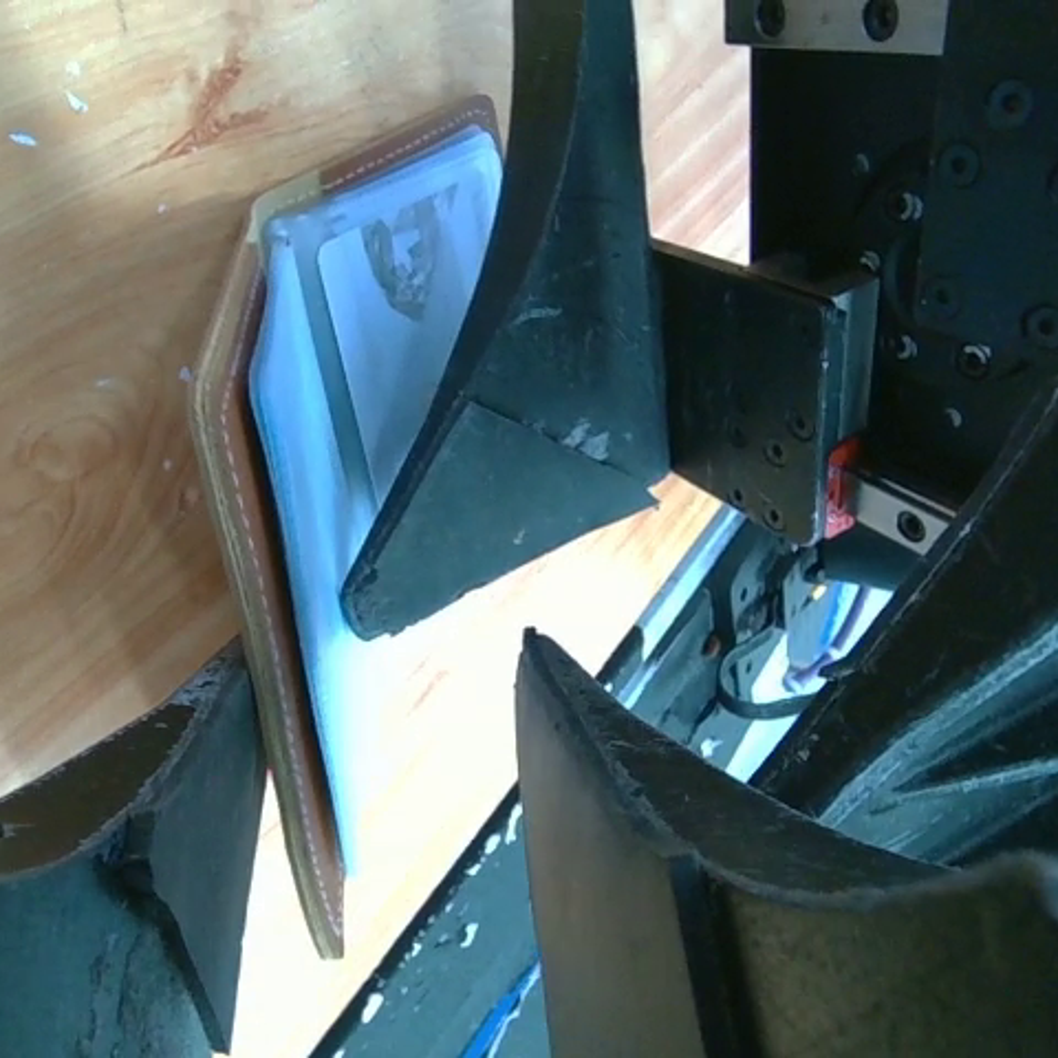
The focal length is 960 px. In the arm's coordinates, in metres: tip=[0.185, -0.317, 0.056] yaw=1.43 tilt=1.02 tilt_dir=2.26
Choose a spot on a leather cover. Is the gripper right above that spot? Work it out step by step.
Leather cover: at (234, 320)
Spot straight below the gripper: (396, 649)
Error right in the image ~ 0.003 m
Error up in the image ~ 0.050 m
Image right, in the arm's axes = (cos(yaw), sin(yaw)) = (cos(1.43), sin(1.43)) = (0.140, 0.990)
Image up, in the arm's axes = (-sin(yaw), cos(yaw)) = (-0.990, 0.140)
Move = error right * image right + error up * image up = 0.003 * (0.140, 0.990) + 0.050 * (-0.990, 0.140) = (-0.049, 0.010) m
Target = tip + move = (0.185, -0.317) + (-0.049, 0.010) = (0.136, -0.307) m
Length of the move = sqrt((-0.049)**2 + 0.010**2) = 0.050 m
Lined up (within 0.02 m)? 0.050 >= 0.02, so no
